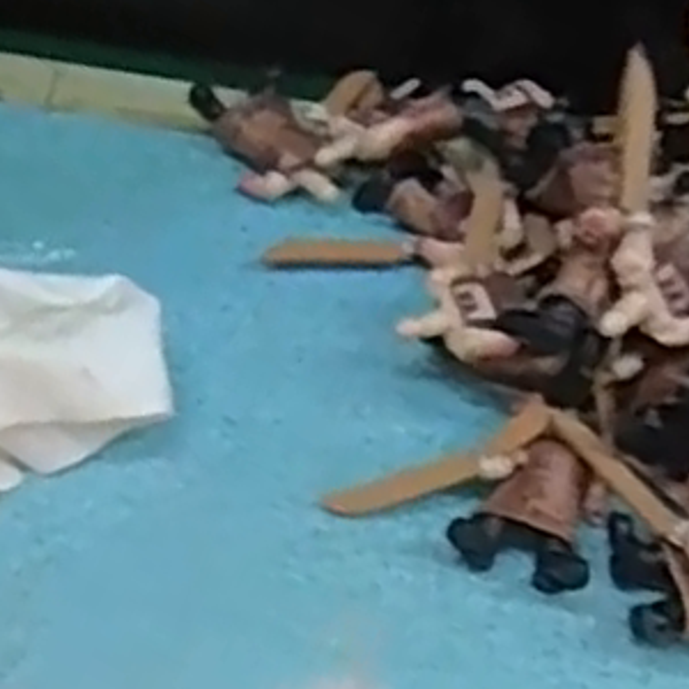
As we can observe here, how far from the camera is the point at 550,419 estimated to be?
414 mm

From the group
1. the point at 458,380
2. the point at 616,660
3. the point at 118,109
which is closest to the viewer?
the point at 616,660

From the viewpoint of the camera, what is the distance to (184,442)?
0.423 metres

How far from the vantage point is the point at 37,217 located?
1.559ft

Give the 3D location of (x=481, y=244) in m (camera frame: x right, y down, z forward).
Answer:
(0.043, -0.032, 0.452)

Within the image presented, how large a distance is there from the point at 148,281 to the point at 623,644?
18.4 centimetres

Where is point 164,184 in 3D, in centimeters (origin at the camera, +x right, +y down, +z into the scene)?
(-6.2, -5.5, 48.3)

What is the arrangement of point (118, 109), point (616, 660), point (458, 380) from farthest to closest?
point (118, 109), point (458, 380), point (616, 660)

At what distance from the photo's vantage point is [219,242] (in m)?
0.467

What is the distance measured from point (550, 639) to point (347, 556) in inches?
2.38

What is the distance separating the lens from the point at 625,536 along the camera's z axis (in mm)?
408

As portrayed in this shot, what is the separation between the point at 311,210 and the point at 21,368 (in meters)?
0.128

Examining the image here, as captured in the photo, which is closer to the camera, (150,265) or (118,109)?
(150,265)

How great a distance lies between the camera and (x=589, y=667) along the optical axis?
39.7 cm

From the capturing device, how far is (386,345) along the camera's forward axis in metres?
0.446

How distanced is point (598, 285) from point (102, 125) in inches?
7.82

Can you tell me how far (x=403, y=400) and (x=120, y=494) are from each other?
3.59 inches

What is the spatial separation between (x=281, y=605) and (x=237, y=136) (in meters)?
0.166

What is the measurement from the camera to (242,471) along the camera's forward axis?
419 millimetres

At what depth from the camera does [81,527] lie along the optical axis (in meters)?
0.404

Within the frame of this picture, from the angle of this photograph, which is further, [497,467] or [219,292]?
[219,292]

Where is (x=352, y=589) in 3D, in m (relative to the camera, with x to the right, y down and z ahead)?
(0.002, 0.069, 0.401)

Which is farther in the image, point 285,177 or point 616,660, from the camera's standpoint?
point 285,177
